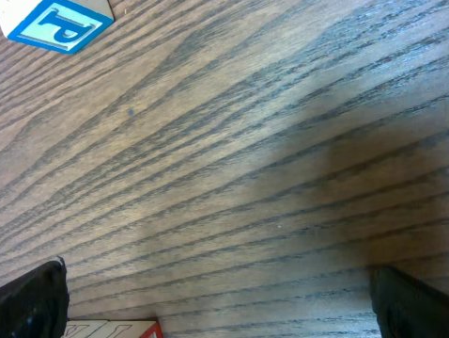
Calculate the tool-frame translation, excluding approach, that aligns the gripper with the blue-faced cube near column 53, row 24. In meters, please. left: 0.067 meters, then up: 0.073 meters
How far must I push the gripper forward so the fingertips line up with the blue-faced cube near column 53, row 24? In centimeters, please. 5.5 centimeters
